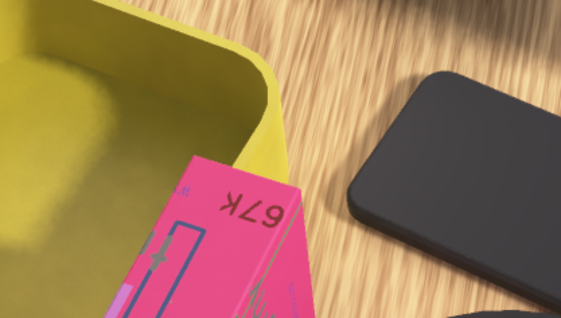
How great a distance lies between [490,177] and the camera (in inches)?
26.97

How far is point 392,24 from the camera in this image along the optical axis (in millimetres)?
739

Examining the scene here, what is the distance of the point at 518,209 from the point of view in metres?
0.676

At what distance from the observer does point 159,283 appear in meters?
0.575

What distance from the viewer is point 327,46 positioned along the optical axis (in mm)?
735

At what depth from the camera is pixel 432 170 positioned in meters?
0.689

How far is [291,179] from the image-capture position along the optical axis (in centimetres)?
70.1

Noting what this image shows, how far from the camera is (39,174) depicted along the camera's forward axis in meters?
0.707

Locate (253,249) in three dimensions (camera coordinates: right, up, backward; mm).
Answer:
(-8, -27, -579)

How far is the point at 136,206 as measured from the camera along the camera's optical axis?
0.695 meters
